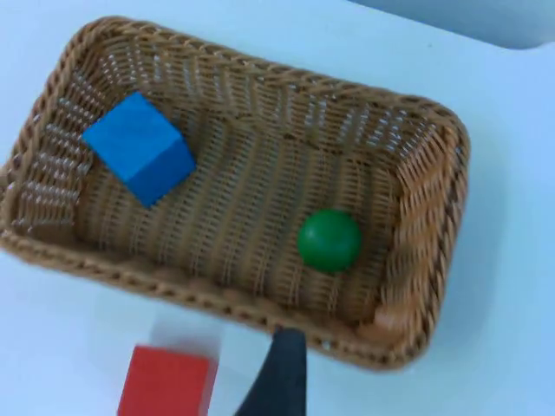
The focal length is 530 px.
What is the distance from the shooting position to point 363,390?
0.38 metres

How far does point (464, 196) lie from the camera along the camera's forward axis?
357mm

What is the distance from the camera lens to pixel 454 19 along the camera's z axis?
498mm

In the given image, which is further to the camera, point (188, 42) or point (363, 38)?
point (363, 38)

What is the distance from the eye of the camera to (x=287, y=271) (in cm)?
39.1

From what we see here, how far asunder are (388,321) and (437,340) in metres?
0.06

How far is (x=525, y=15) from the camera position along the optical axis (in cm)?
46.8

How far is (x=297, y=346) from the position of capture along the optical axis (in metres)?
0.11

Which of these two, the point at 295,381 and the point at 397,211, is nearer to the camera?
the point at 295,381

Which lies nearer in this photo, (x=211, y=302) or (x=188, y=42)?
(x=211, y=302)

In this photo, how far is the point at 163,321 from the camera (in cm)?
39.6

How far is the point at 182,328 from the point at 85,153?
0.504 ft

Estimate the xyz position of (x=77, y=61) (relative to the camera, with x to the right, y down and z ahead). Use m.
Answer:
(-0.144, -0.118, 0.388)

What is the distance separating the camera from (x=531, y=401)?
38.0 cm

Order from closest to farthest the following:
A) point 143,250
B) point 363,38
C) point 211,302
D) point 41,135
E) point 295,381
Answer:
point 295,381 < point 211,302 < point 41,135 < point 143,250 < point 363,38

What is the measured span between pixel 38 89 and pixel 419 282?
349 mm

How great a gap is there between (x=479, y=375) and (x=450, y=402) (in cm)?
2.9

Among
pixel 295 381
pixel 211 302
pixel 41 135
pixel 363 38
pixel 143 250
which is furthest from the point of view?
pixel 363 38

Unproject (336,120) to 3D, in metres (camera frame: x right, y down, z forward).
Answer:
(0.045, -0.077, 0.400)

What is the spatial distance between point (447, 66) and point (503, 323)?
22.2cm

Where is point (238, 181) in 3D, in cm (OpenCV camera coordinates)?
(-3.0, -3.3, 41.5)

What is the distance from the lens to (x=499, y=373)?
1.267 ft

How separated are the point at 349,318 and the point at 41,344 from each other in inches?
8.92
